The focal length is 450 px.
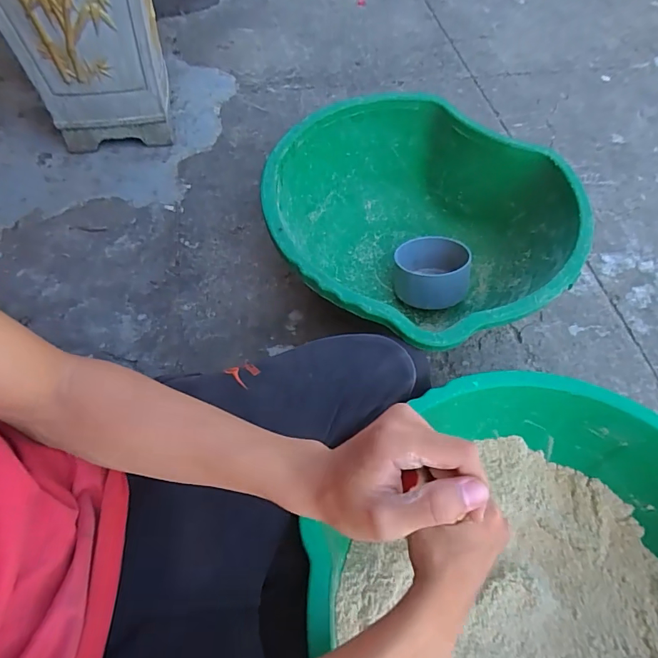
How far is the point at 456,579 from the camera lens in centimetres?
35.1

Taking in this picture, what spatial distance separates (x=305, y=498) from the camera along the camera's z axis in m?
0.300

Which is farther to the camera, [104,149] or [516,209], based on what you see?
[104,149]

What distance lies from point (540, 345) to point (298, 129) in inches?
20.67

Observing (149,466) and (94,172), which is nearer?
(149,466)

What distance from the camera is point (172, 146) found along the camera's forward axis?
37.95 inches

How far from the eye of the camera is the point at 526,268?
706 mm

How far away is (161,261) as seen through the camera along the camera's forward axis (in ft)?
2.619

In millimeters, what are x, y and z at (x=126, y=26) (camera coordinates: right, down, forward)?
(-350, -523, 775)

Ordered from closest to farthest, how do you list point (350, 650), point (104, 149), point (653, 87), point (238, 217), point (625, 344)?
1. point (350, 650)
2. point (625, 344)
3. point (238, 217)
4. point (104, 149)
5. point (653, 87)

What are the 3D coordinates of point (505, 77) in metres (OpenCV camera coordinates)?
(0.450, -0.643, 1.147)

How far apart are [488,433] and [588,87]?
3.470 ft

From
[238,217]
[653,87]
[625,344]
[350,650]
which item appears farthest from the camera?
[653,87]

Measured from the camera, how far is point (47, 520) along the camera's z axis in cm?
33.0

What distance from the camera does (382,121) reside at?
778 millimetres

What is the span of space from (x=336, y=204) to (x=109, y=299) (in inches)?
16.93

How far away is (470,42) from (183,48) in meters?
0.792

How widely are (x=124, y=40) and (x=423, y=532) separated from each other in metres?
0.907

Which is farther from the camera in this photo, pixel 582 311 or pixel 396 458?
pixel 582 311

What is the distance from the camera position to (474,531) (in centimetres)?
36.7

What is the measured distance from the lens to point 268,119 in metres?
1.035

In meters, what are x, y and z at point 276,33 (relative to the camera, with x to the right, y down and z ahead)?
(-0.145, -0.811, 1.230)

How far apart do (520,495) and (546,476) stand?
0.053 metres
